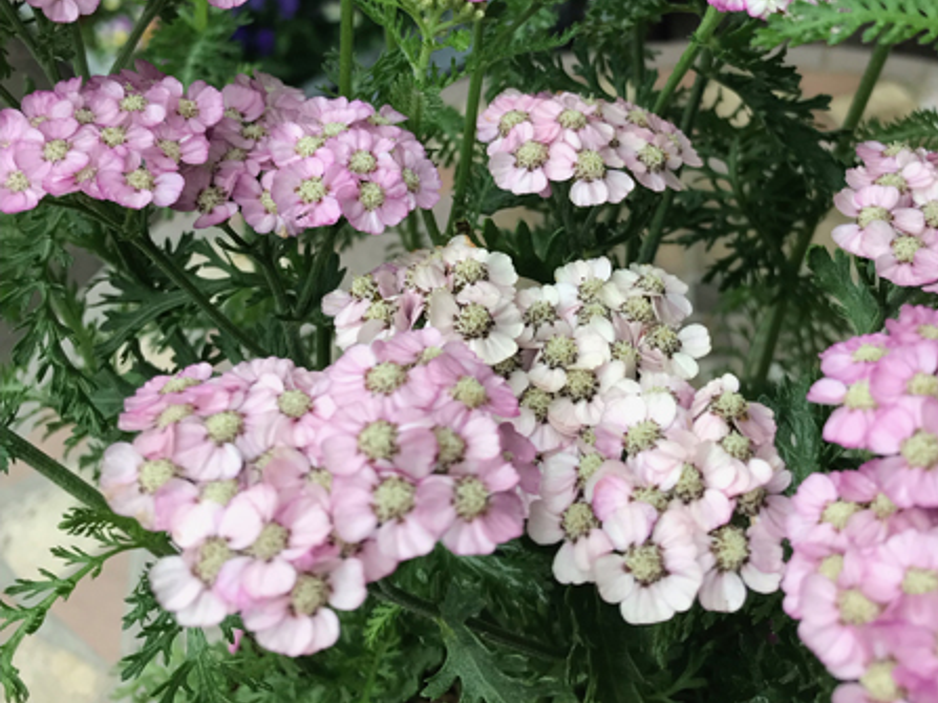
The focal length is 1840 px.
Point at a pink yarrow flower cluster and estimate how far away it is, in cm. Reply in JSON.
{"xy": [313, 481], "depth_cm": 27.3}
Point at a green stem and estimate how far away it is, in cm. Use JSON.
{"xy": [811, 227], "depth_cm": 40.6}
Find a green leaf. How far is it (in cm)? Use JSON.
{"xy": [909, 24], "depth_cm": 29.6}
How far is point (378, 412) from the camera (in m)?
0.275
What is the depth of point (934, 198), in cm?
32.1
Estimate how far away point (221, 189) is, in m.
0.327
